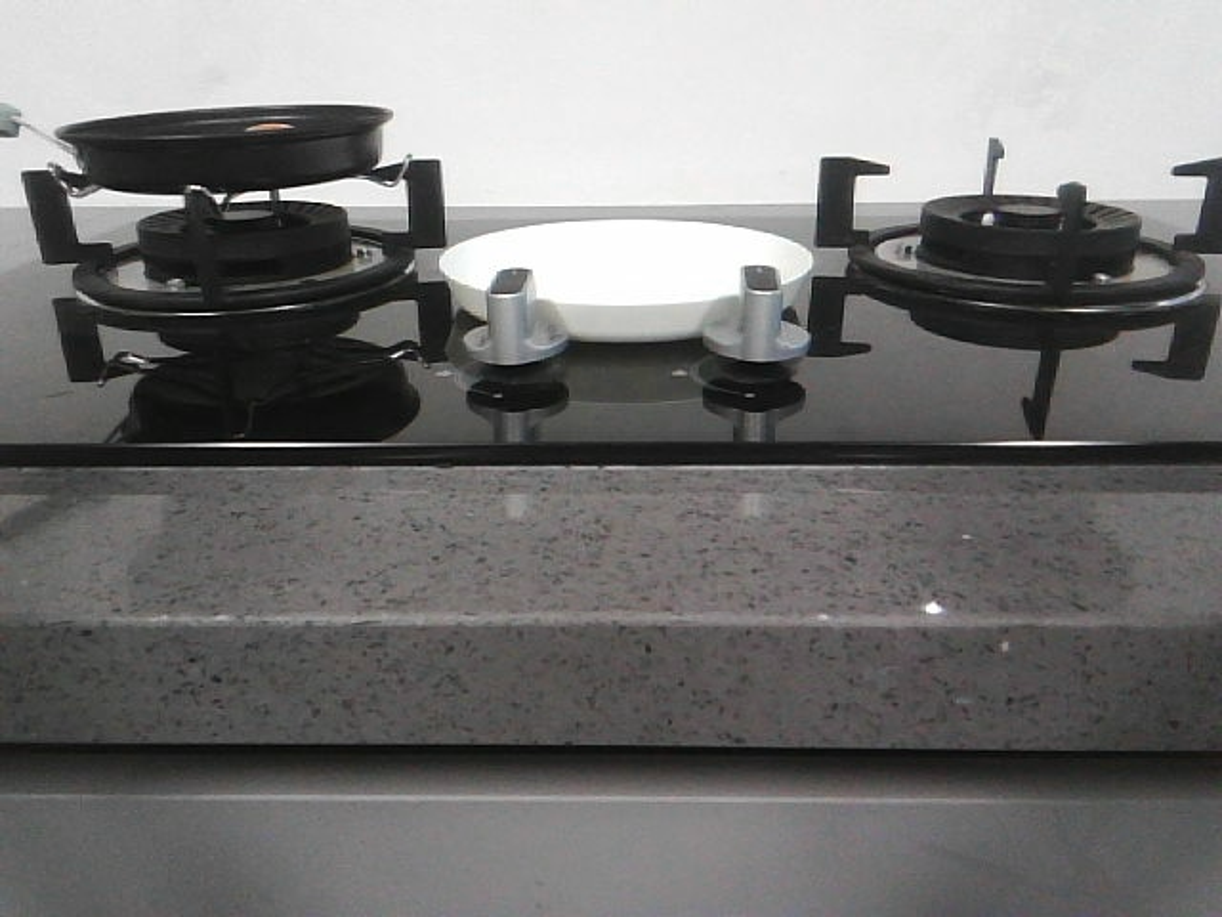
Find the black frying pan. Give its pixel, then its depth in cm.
(195, 148), 42.9 cm
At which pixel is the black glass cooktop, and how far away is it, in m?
(581, 337), 0.397 m
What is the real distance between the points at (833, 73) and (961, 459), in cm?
53.8
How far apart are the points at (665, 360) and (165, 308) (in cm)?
24.5
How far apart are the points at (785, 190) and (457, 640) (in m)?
0.631
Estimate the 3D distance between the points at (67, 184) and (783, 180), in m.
0.518
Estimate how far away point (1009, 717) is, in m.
0.241
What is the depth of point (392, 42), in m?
0.747
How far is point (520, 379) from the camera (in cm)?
36.2
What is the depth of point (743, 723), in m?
0.244
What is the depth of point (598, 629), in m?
0.234
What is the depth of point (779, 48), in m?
0.740
